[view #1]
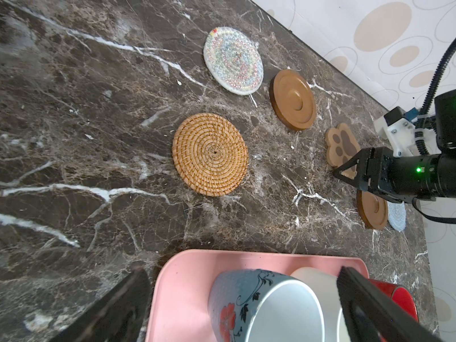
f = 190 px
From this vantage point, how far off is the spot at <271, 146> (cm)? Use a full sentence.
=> Seen from the camera, the spot at <271, 146> lies at a depth of 31.1 centimeters.
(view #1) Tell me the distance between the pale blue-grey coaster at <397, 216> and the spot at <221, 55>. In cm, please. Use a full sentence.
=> As the crow flies, the pale blue-grey coaster at <397, 216> to the spot at <221, 55> is 54.1 centimeters.
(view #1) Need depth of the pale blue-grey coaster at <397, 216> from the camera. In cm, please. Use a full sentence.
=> Judging by eye, the pale blue-grey coaster at <397, 216> is 45.2 centimeters from the camera.
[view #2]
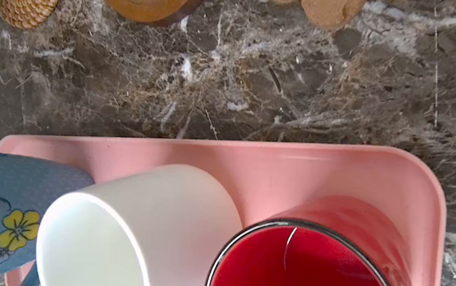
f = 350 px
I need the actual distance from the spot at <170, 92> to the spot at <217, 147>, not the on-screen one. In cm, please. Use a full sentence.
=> The Euclidean distance from the spot at <170, 92> to the spot at <217, 147> measures 6.0 centimeters.
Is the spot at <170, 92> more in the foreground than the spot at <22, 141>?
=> yep
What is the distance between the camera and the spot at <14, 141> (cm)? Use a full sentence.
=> Measured from the camera, the spot at <14, 141> is 34.7 centimeters away.
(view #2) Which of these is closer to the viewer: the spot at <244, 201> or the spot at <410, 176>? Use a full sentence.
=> Depth-wise, of the spot at <244, 201> and the spot at <410, 176>, the nearer is the spot at <410, 176>.
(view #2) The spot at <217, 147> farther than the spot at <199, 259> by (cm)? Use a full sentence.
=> The spot at <217, 147> is more remote from the camera than the spot at <199, 259> by 4.5 centimeters.
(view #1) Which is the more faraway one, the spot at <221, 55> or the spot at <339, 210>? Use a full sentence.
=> For the spot at <221, 55> versus the spot at <339, 210>, the deeper object is the spot at <339, 210>.
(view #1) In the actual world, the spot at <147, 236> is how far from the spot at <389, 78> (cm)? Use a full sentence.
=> The spot at <147, 236> and the spot at <389, 78> are 68.6 centimeters apart.
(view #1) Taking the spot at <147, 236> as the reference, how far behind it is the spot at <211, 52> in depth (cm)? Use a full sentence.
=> The range offset of the spot at <211, 52> beyond the spot at <147, 236> is 7.4 centimeters.
